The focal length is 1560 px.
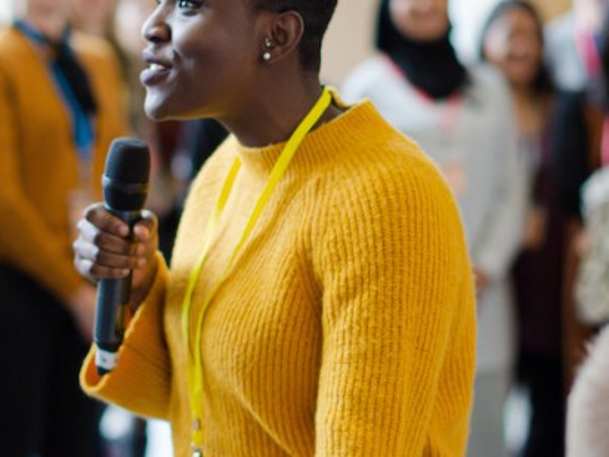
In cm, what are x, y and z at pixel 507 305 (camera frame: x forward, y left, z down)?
(482, -63, 24)

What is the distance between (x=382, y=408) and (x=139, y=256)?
0.48 meters

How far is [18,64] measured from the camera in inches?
147

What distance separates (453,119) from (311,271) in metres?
2.84

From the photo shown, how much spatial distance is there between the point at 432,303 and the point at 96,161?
2254 millimetres

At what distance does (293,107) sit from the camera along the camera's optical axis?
6.44 ft

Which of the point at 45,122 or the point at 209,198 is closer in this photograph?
the point at 209,198

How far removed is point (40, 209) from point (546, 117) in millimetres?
2049

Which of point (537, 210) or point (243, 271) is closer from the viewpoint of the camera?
point (243, 271)

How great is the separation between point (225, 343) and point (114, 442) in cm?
404

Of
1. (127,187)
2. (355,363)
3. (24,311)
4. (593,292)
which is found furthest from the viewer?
(593,292)

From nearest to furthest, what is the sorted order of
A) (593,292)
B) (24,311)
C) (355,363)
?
(355,363), (24,311), (593,292)

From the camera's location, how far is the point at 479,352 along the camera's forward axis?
455 centimetres

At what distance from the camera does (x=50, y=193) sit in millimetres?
3766

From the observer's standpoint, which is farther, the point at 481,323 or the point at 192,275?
the point at 481,323

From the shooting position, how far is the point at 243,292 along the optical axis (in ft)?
6.19

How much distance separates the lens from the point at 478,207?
183 inches

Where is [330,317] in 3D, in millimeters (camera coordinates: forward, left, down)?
(1768, -29, 100)

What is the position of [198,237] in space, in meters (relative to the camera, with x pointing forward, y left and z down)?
(2.07, 0.14, 0.01)

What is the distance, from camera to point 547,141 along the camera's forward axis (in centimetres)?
486

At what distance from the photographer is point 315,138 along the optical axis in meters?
1.93

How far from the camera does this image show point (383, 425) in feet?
5.62

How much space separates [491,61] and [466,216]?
0.90 m
